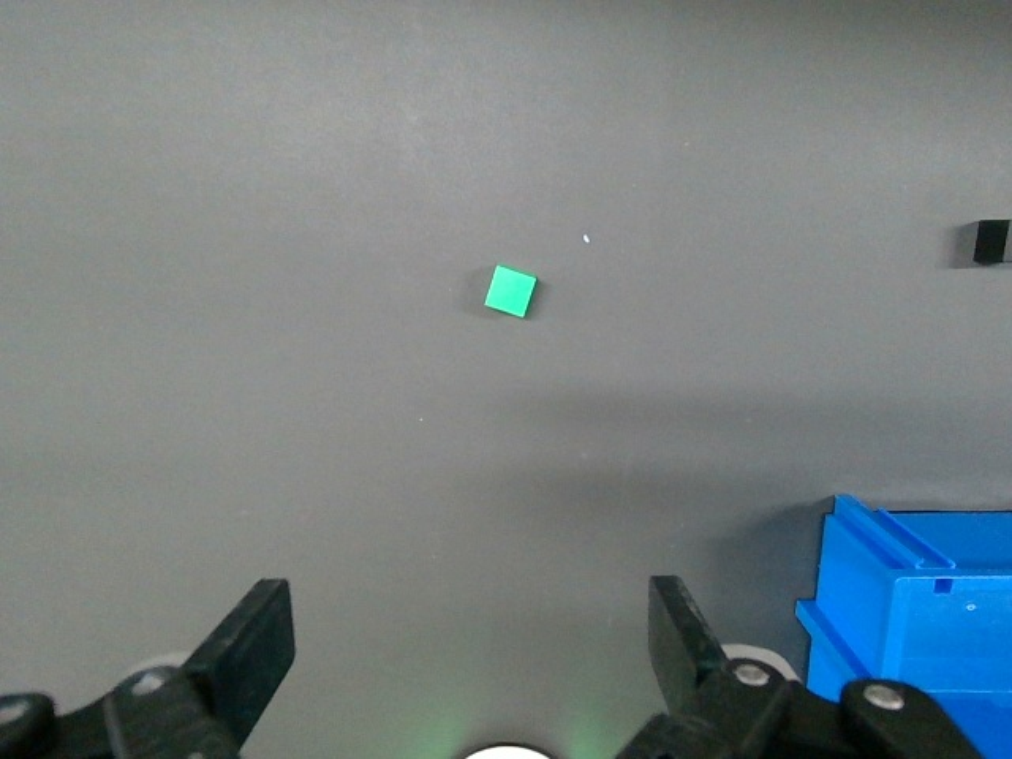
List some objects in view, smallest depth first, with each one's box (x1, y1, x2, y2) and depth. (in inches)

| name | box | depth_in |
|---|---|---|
| blue plastic bin | [797, 495, 1012, 759] | 18.2 |
| green cube | [485, 266, 538, 318] | 21.1 |

